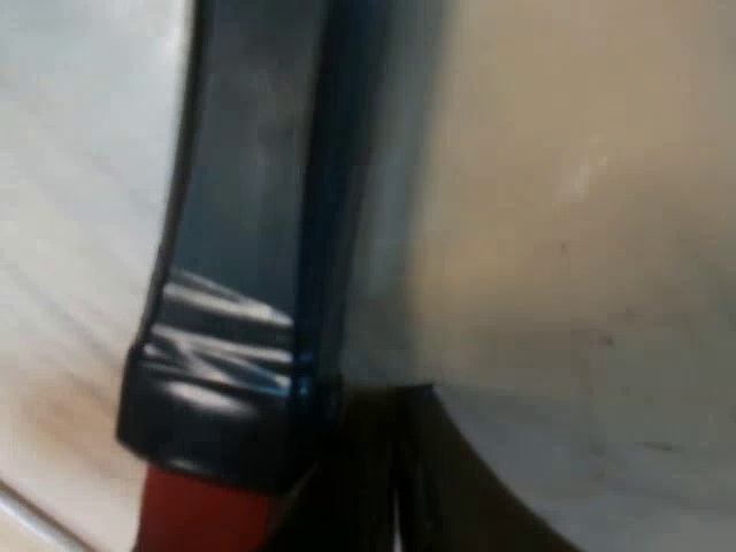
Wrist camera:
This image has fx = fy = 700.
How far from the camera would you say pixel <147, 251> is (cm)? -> 11.0 centimeters.
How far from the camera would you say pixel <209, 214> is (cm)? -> 8.5 centimeters.
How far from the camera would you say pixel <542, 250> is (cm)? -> 10.3 centimeters.
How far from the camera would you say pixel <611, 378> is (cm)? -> 11.0 centimeters.
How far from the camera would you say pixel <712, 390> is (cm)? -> 10.9 centimeters.
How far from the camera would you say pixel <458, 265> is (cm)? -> 10.6 centimeters.
